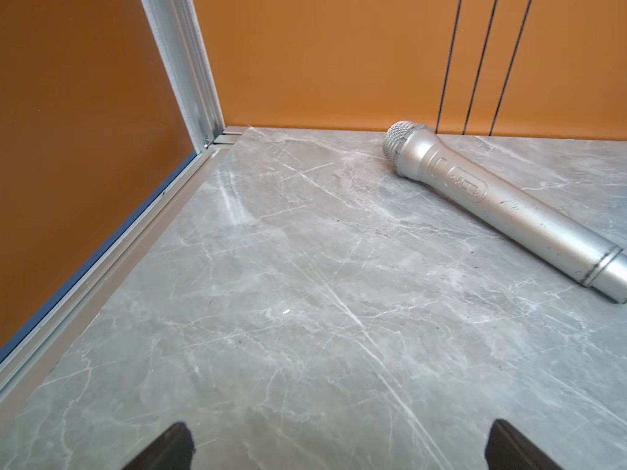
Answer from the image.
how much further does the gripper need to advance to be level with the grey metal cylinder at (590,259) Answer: 11.8 cm
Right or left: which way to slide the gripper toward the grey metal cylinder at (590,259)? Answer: Right
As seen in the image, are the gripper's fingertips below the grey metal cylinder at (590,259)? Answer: Yes
